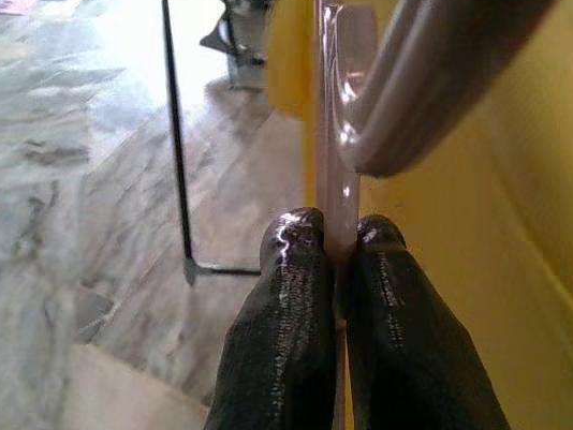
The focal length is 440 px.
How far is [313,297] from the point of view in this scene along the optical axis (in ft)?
0.220

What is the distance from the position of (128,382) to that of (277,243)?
835mm

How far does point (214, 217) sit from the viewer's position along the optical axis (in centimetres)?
104.5

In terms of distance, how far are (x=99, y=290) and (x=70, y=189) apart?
1.047ft

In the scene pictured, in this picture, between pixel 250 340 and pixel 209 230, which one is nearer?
pixel 250 340

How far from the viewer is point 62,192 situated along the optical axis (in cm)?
108.9

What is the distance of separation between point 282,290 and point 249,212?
39.03 inches

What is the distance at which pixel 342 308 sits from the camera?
83 mm

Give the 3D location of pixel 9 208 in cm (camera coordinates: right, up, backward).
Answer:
(-66.2, 1.5, -105.3)

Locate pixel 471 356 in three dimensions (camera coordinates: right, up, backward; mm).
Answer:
(26, -20, -62)

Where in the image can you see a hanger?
[331,138]

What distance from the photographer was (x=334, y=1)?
0.110m

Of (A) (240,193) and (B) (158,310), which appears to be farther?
(A) (240,193)

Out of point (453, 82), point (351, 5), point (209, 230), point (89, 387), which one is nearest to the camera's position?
point (453, 82)

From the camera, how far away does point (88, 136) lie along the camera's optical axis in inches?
48.14

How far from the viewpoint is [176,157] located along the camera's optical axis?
2.581ft

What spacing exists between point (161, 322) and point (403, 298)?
2.875ft

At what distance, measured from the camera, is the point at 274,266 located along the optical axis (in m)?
0.075
